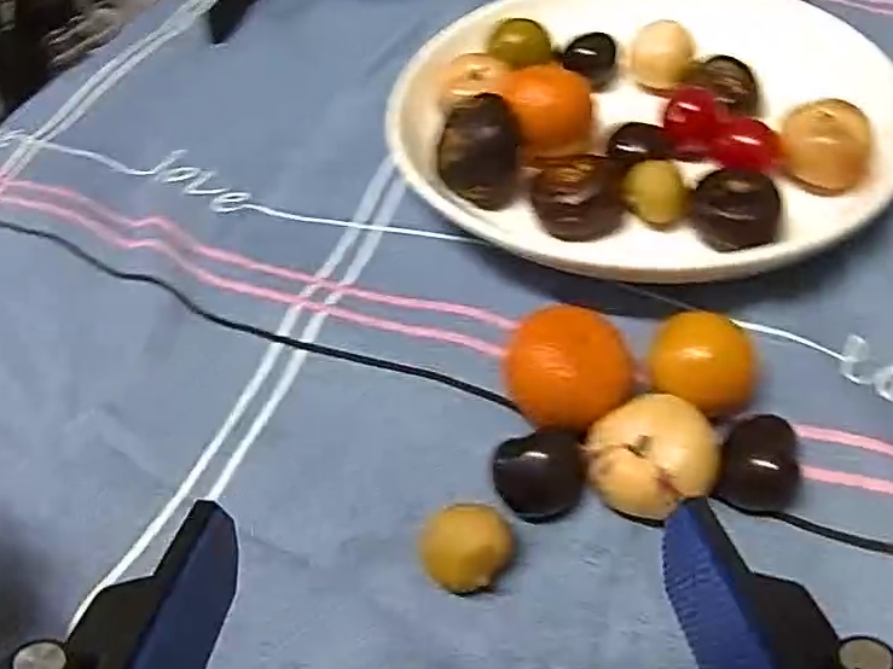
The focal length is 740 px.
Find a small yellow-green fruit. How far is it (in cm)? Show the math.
Location: (465, 547)
Endpoints: (420, 560), (515, 536)
Size in the image = sqrt((515 - 420)^2 + (560 - 536)^2) = 98 px
Actual size: about 3.0 cm
Distance = focal length * actual size / size in the image = 740 * 3.0 / 98 = 22.7 cm
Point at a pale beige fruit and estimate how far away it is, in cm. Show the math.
Location: (653, 453)
Endpoints: (594, 488), (709, 424)
Size in the image = sqrt((709 - 594)^2 + (488 - 424)^2) = 132 px
Actual size: about 4.1 cm
Distance = focal length * actual size / size in the image = 740 * 4.1 / 132 = 23.0 cm
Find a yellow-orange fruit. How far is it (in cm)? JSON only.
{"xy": [701, 360], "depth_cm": 23.5}
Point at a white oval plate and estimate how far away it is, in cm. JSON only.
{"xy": [888, 100], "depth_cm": 30.1}
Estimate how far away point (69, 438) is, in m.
0.298
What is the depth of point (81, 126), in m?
0.482
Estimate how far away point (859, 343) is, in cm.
25.4
